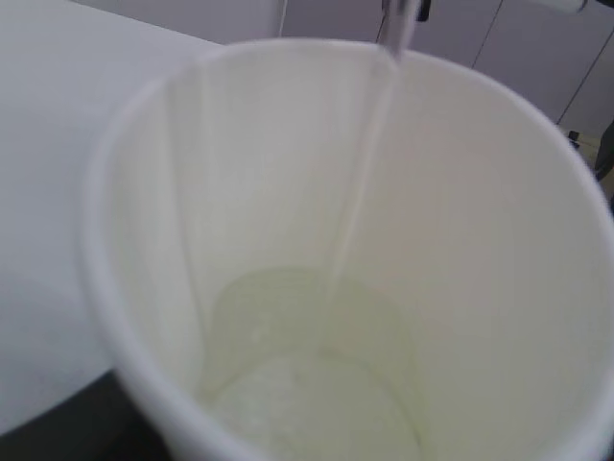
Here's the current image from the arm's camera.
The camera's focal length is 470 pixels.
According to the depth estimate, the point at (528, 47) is 1.753 metres from the camera.
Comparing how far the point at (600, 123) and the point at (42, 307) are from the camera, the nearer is the point at (42, 307).
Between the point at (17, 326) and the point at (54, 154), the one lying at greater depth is the point at (54, 154).
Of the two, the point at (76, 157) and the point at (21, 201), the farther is the point at (76, 157).
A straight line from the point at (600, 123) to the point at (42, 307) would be 2.185 metres long.
